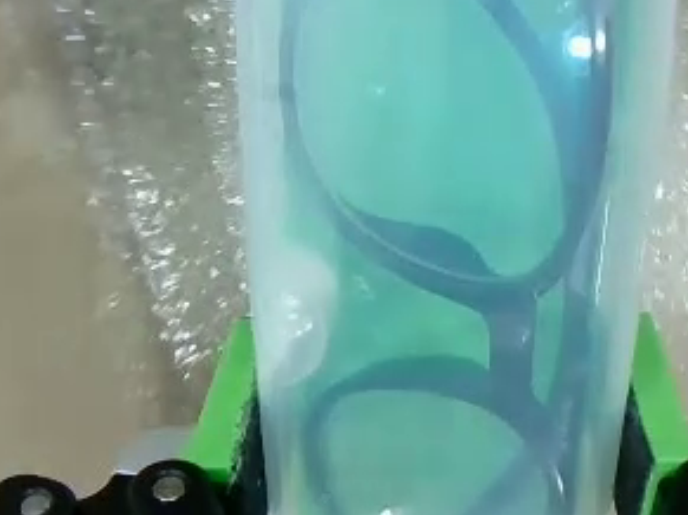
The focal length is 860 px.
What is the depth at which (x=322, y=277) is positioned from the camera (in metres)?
0.124

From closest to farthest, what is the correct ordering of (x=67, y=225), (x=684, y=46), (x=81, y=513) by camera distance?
1. (x=81, y=513)
2. (x=684, y=46)
3. (x=67, y=225)

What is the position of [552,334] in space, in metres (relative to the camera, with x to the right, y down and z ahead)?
(0.030, 0.011, 0.120)

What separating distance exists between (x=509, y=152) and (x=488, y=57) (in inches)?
0.52

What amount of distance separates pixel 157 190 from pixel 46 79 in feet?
0.163

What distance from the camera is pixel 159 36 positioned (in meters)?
0.236

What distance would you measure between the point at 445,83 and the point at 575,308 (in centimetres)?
3.7

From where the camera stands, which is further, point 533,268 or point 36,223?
point 36,223

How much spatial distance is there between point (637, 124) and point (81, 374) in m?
0.183

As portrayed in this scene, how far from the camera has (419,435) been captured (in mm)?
127

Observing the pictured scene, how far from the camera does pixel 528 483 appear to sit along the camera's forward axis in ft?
0.420

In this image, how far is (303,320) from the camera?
4.97 inches

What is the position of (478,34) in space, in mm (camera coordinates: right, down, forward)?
(18, -30, 110)

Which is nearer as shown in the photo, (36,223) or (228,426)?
(228,426)

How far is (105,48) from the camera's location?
0.777ft

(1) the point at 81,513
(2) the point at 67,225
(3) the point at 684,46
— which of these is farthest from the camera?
(2) the point at 67,225

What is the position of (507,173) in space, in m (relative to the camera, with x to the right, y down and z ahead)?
(0.022, -0.011, 0.114)

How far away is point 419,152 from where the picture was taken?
11.5cm

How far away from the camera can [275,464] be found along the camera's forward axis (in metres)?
0.134

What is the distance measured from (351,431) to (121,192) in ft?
0.492

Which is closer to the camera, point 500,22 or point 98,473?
point 500,22

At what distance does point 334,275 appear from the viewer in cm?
12.3
